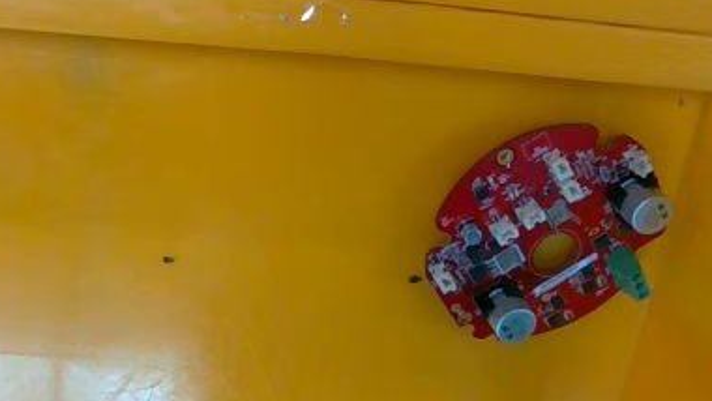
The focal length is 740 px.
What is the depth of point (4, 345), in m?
0.282
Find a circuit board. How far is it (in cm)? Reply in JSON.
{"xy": [503, 220], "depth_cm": 26.5}
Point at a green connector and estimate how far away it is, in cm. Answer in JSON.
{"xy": [624, 265], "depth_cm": 27.9}
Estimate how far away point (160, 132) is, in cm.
25.7
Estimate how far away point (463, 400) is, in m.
0.309
